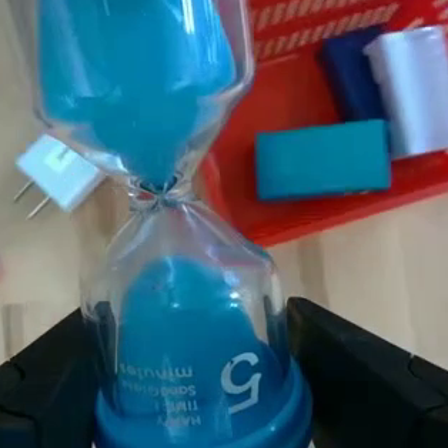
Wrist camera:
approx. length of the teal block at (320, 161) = 6.2 cm
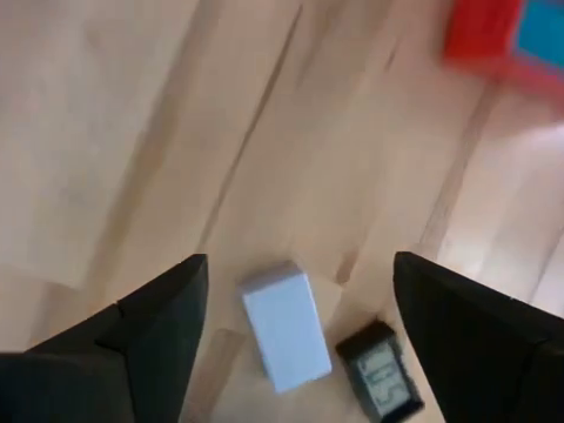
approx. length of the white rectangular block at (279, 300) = 6.4 cm
